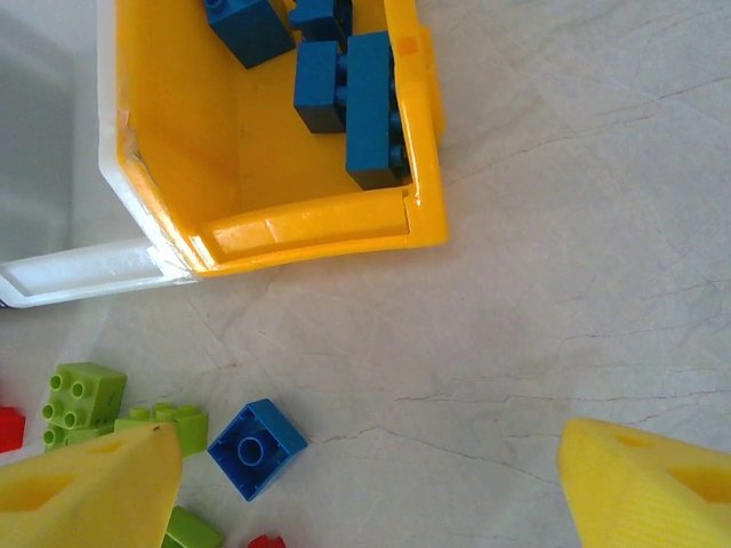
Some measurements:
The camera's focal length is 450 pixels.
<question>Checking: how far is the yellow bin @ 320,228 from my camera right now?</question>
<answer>It's about 19.2 centimeters away.</answer>
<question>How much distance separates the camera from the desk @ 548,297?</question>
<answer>About 19.9 centimeters.</answer>
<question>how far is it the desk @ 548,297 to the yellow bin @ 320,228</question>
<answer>Best guess: 10.5 centimeters.</answer>
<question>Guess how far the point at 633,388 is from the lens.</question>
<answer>Approximately 18.5 centimeters.</answer>
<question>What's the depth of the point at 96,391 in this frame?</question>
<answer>About 23.9 centimeters from the camera.</answer>
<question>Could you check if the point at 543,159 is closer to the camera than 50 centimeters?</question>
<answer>yep</answer>
